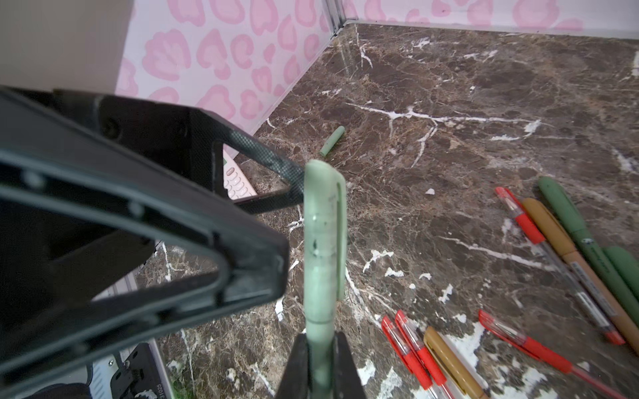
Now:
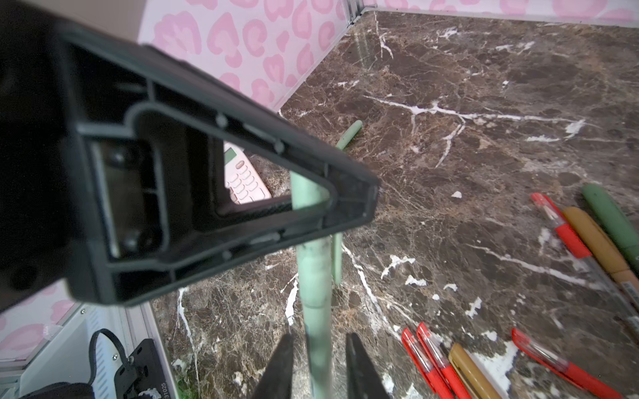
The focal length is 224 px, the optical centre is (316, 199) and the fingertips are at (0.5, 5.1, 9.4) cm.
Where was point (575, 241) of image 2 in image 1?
[532, 229]
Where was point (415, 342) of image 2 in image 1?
[393, 329]
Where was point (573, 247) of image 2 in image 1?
[531, 234]
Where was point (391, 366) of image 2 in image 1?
[373, 353]
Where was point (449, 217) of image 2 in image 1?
[423, 213]
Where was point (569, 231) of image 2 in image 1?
[527, 220]
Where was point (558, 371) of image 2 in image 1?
[519, 346]
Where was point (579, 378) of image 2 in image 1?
[536, 350]
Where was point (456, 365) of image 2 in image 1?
[430, 347]
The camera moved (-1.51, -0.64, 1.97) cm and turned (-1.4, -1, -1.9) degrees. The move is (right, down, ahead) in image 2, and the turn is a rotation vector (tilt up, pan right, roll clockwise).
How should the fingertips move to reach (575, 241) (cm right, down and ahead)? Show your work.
Match in image 1: (532, 229)
Lens distortion: small
With the camera's turn undone = (532, 229) rotated by (1.4, 1, 1.9) degrees = (538, 231)
Disparity in x = 538 - 575 = -37 px
Pixels from centre = 538 - 316 = 222 px
Depth = (focal length * move right - pixels from centre * move ahead) / disparity = (224 * (-1.51) - 222 * 1.97) / (-37) = (-338.24 - 437.34) / (-37) = -775.58 / (-37) = 21.0 cm
Right of the camera ≈ 24.3 cm
Down from the camera ≈ 3.6 cm
From the fingertips = (right, down, depth) - fingertips = (24.3, 3.6, 21.0) - (0.5, 5.1, 9.4) = (23.8, -1.5, 11.6) cm
Between the fingers? no
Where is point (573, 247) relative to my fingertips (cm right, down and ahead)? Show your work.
Match in image 1: (531, 234)
Lens distortion: small
With the camera's turn undone = (531, 234) rotated by (1.4, 1, 1.9) degrees = (537, 236)
Disparity in x = 537 - 573 = -36 px
Pixels from centre = 537 - 316 = 221 px
Depth = (focal length * move right - pixels from centre * move ahead) / disparity = (224 * (-1.51) - 221 * 1.97) / (-36) = (-338.24 - 435.37) / (-36) = -773.61 / (-36) = 21.5 cm
Right of the camera ≈ 24.8 cm
Down from the camera ≈ 4.3 cm
From the fingertips = (right, down, depth) - fingertips = (24.8, 4.3, 21.5) - (0.5, 5.1, 9.4) = (24.3, -0.8, 12.1) cm
Between the fingers? no
